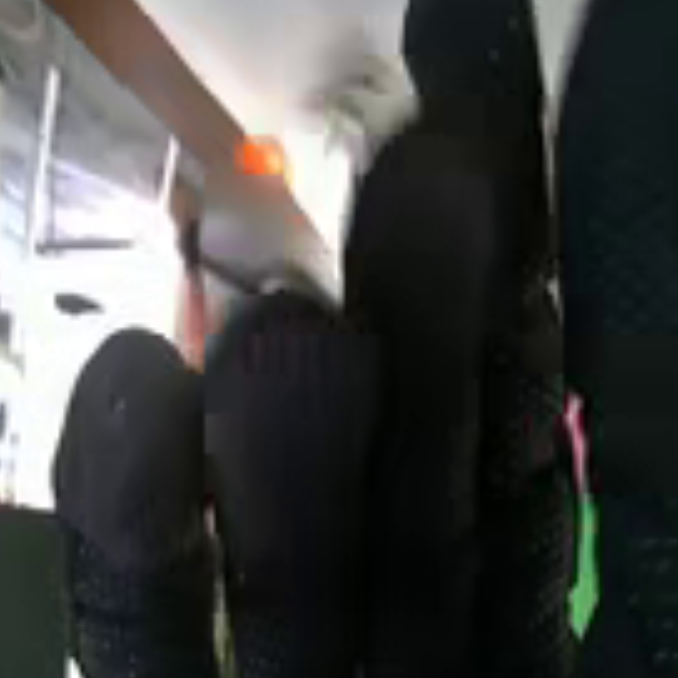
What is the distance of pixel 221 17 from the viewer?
0.14m

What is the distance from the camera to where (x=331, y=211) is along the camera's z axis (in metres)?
0.20

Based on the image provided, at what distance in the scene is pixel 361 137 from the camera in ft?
0.53

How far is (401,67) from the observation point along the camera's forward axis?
0.14m

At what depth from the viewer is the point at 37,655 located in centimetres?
66.0

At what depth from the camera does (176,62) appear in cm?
15.4

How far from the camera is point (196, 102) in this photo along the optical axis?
163 mm

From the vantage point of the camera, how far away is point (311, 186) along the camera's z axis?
0.19 metres

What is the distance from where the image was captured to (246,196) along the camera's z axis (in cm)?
20.1
